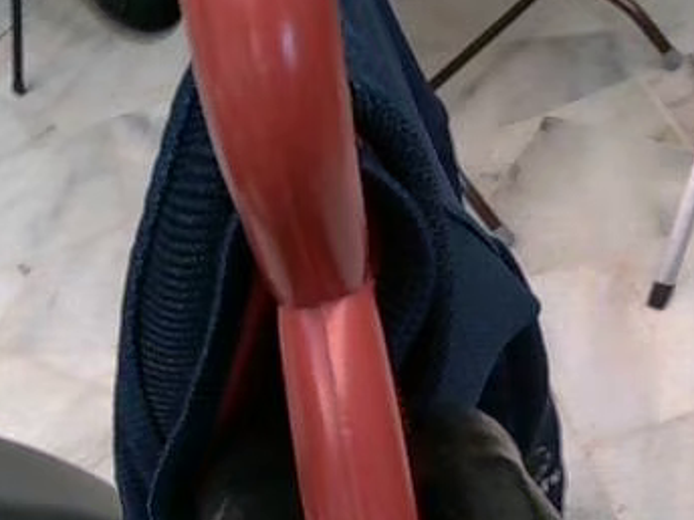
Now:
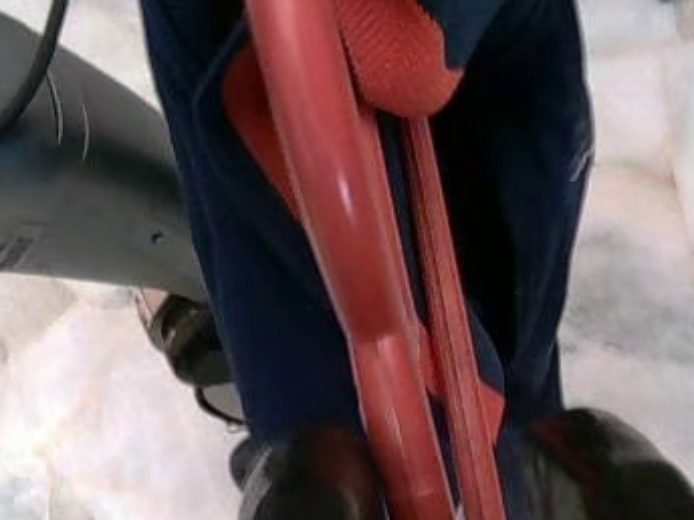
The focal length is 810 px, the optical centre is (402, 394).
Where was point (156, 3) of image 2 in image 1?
moved
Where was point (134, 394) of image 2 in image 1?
out of view
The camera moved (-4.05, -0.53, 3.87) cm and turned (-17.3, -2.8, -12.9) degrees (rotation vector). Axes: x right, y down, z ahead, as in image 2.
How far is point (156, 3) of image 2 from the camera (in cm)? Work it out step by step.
Same point in image 1: it moved, so can't triangulate
Depth ≈ 9.0 cm
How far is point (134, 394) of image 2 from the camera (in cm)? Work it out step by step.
Same point in image 1: out of view, so can't triangulate
Depth ≈ 85.2 cm
